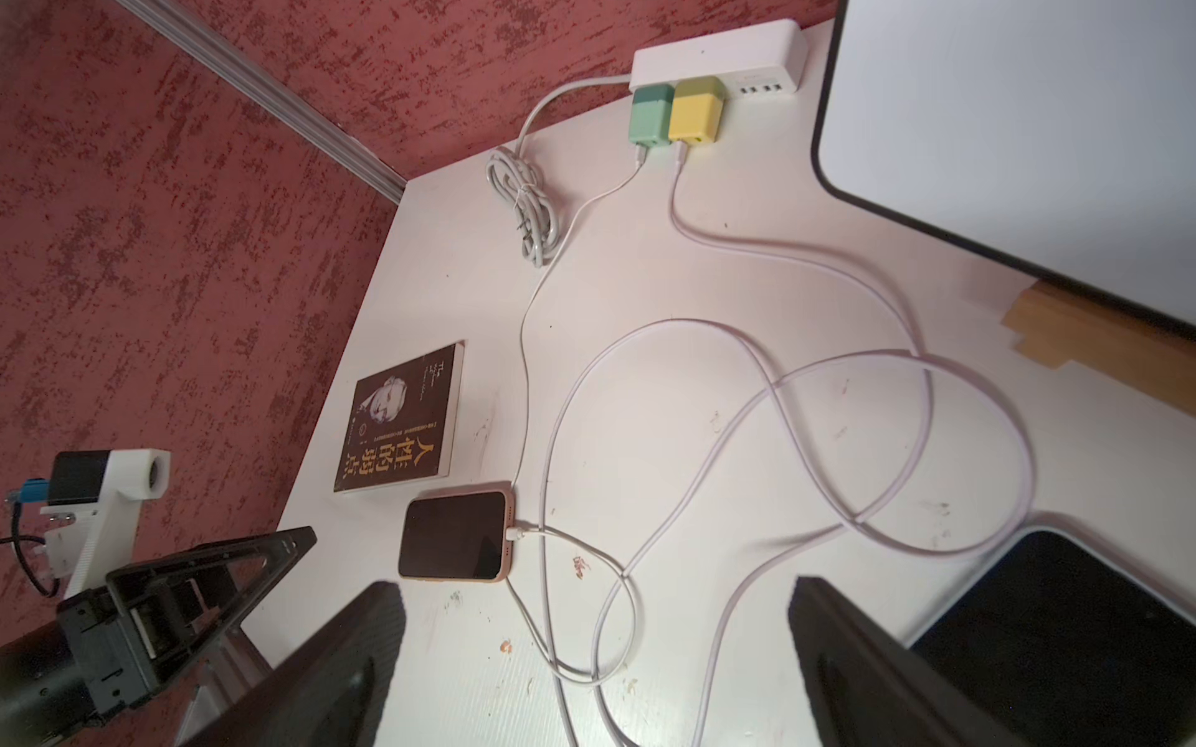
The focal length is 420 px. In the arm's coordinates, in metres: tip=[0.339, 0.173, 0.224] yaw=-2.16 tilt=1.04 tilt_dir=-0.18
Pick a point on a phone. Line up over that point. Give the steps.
Phone: at (455, 546)
Spot straight below the gripper: (787, 594)
Error right in the image ~ -0.292 m
Error up in the image ~ 0.032 m
Image right, in the arm's axes = (cos(yaw), sin(yaw)) = (cos(-2.16), sin(-2.16)) = (-0.556, -0.831)
Image up, in the arm's axes = (-sin(yaw), cos(yaw)) = (0.831, -0.556)
Move = error right * image right + error up * image up = -0.292 * (-0.556, -0.831) + 0.032 * (0.831, -0.556) = (0.189, 0.225) m
New position = tip + move = (0.339, 0.173) + (0.189, 0.225) = (0.528, 0.398) m
Distance to move = sqrt(0.189**2 + 0.225**2) = 0.294 m
Already lined up (within 0.02 m)? 0.294 >= 0.02, so no
